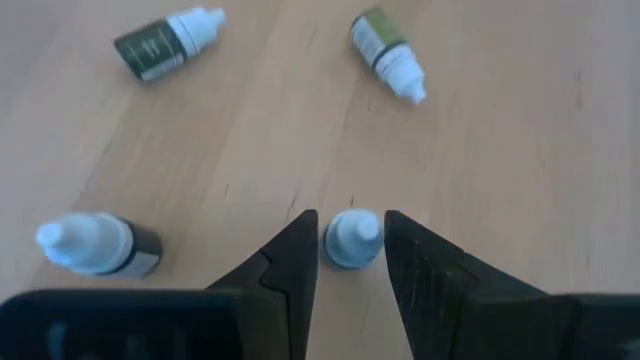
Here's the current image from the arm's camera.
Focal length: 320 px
<question>Is the arm lined up on the green bottle at (x=388, y=52), give or take 0.04 metres?
a) No
b) Yes</question>
<answer>a</answer>
<question>0.03 metres forward along the gripper axis — would that still leave it short of the green bottle at (x=388, y=52)?
a) Yes
b) No</question>
<answer>a</answer>
<question>Forward gap along the approach axis between gripper tips and the dark bottle at (x=164, y=42)?
a) 0.107 metres
b) 0.051 metres
c) 0.227 metres</question>
<answer>b</answer>
<question>Say the depth of the upright white-capped bottle at (x=352, y=238).
a) 0.111 metres
b) 0.222 metres</question>
<answer>a</answer>
